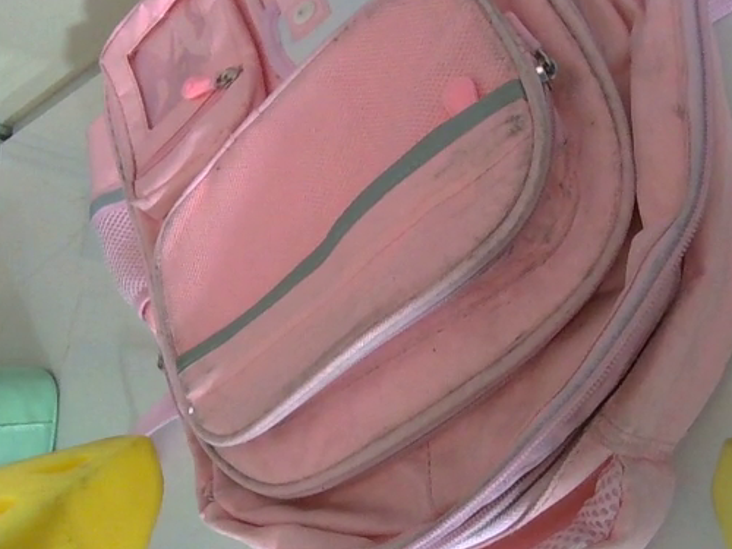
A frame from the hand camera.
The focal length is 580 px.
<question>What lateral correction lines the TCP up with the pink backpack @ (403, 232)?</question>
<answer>12 millimetres to the left.</answer>
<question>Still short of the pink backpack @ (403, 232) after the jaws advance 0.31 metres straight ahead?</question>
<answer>No.</answer>
